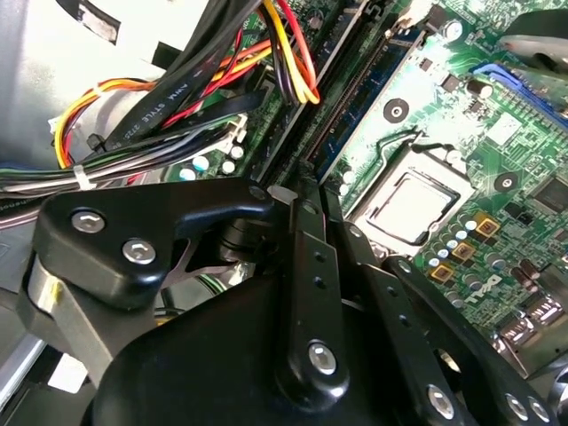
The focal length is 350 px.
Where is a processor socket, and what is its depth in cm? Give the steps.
Position in the image: (413, 199)
Opposite edges: (377, 242), (445, 161)
Apparent size = sqrt((445 - 377)^2 + (242 - 161)^2) = 106 px
Physical size ≈ 5.5 cm
Depth = focal length * physical size / apparent size = 350 * 5.5 / 106 = 18.2 cm
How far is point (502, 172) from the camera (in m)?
0.18
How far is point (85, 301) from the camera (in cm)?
6.7
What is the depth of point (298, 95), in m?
0.10
